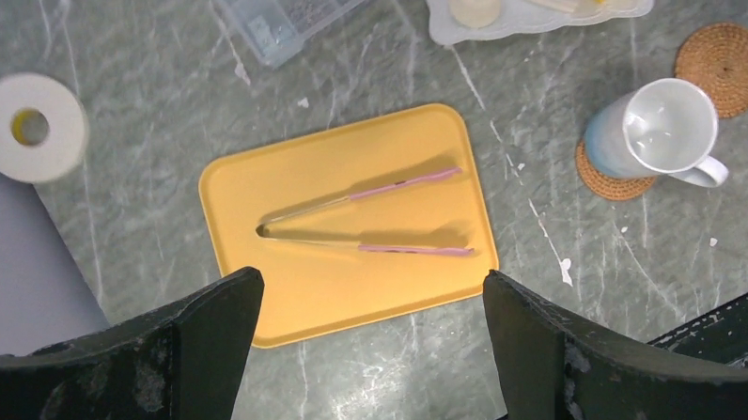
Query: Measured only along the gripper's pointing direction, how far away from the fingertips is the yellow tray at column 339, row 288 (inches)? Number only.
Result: 6.3
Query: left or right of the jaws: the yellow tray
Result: left
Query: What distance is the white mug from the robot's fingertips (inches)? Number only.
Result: 16.6
